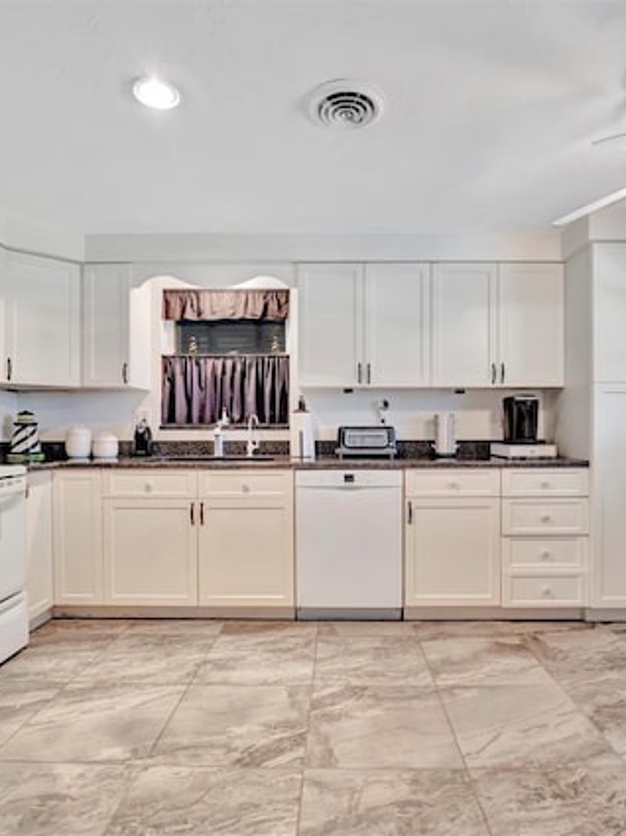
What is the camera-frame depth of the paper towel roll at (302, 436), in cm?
360.5
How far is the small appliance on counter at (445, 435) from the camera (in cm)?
363.9
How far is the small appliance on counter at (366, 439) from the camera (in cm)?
355.9
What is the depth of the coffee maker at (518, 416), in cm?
362.5
